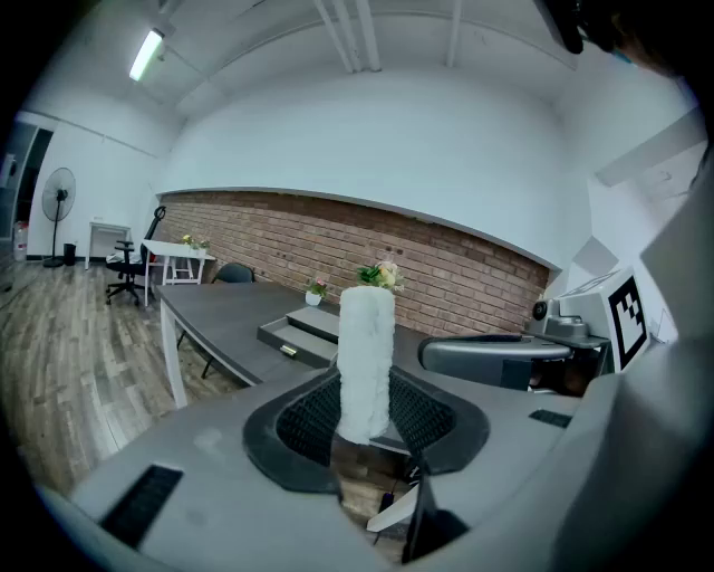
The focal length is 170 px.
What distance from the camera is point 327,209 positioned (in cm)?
109.7

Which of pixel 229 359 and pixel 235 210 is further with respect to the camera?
pixel 235 210

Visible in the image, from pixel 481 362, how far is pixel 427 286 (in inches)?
37.90

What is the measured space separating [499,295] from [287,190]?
63.31 inches

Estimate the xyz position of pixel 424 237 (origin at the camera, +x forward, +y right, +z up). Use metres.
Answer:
(0.980, 0.404, 0.297)

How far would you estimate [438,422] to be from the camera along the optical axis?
2.16 inches

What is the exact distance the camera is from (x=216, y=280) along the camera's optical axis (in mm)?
1238

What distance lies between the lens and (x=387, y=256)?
1031mm

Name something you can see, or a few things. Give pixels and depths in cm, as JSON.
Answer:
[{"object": "upright white fuzzy cylinder", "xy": [365, 359], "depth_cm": 8.7}]

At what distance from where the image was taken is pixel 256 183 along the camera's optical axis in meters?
1.097

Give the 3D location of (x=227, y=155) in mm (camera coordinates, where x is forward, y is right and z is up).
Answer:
(1185, -1338, 1316)

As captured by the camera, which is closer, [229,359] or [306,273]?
[229,359]

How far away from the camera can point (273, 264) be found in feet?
3.932

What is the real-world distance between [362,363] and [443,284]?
3.352 feet

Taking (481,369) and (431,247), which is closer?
(481,369)

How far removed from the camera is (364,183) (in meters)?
0.922

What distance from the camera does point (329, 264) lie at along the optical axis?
1107mm

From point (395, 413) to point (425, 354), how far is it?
0.158ft
